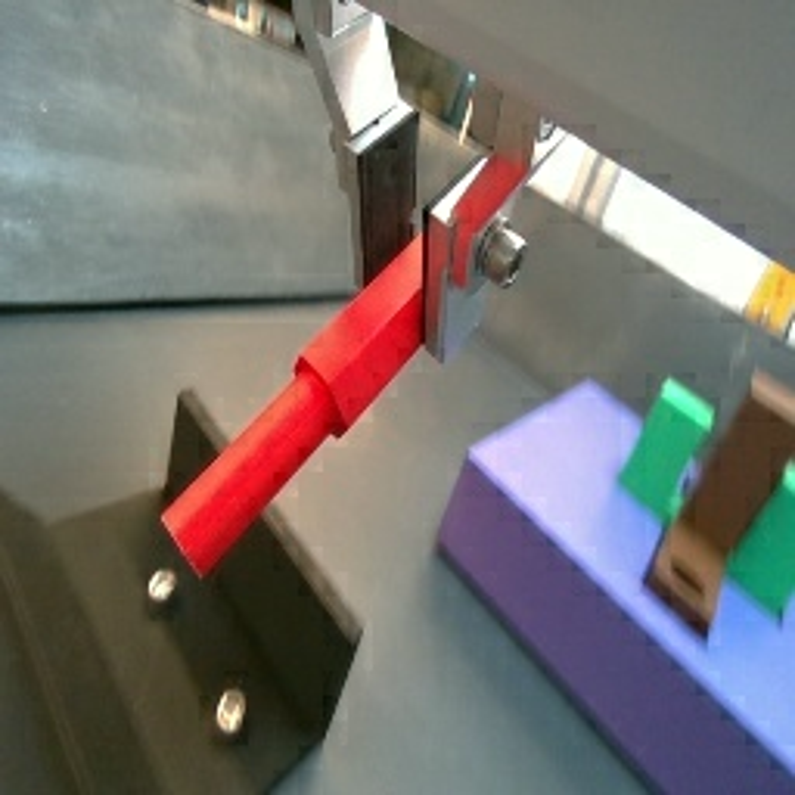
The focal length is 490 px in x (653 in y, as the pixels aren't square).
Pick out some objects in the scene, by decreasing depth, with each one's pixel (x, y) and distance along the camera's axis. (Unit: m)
green plastic block: [678, 423]; 0.293 m
green plastic block: [765, 560]; 0.272 m
brown plastic part: [743, 470]; 0.263 m
purple block: [538, 520]; 0.252 m
black metal bracket: [147, 675]; 0.174 m

